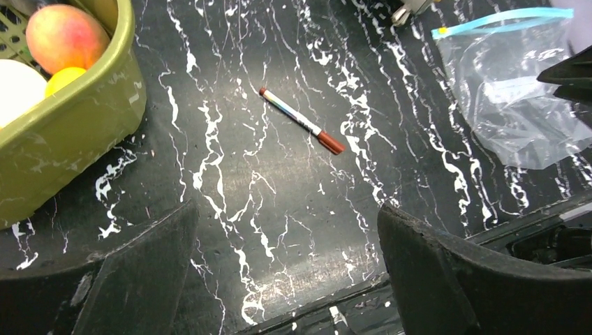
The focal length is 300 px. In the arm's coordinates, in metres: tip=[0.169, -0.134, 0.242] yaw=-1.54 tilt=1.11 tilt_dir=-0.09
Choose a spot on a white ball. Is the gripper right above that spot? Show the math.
White ball: at (23, 84)
Spot straight below the gripper: (244, 225)
Offset right in the picture: about -0.226 m
Offset up in the picture: about 0.131 m
Picture right, in the arm's axes = (cos(yaw), sin(yaw)) = (cos(-1.54), sin(-1.54)) = (0.031, -1.000)
Picture up, in the arm's axes = (-sin(yaw), cos(yaw)) = (1.000, 0.031)
Move = offset right * picture right + offset up * picture up = -0.226 * (0.031, -1.000) + 0.131 * (1.000, 0.031) = (0.124, 0.230) m
New position = tip + move = (0.169, -0.134) + (0.124, 0.230) = (0.293, 0.096) m
Length of the move = sqrt(0.124^2 + 0.230^2) = 0.261 m
Lined up (within 0.02 m)? 0.261 >= 0.02, so no
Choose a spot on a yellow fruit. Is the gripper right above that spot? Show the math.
Yellow fruit: at (58, 78)
Spot straight below the gripper: (244, 225)
Offset right in the picture: about -0.185 m
Offset up in the picture: about 0.129 m
Picture right, in the arm's axes = (cos(yaw), sin(yaw)) = (cos(-1.54), sin(-1.54)) = (0.031, -1.000)
Picture up, in the arm's axes = (-sin(yaw), cos(yaw)) = (1.000, 0.031)
Move = offset right * picture right + offset up * picture up = -0.185 * (0.031, -1.000) + 0.129 * (1.000, 0.031) = (0.123, 0.189) m
New position = tip + move = (0.169, -0.134) + (0.123, 0.189) = (0.292, 0.055) m
Length of the move = sqrt(0.123^2 + 0.189^2) = 0.225 m
Lined up (within 0.02 m)? 0.225 >= 0.02, so no
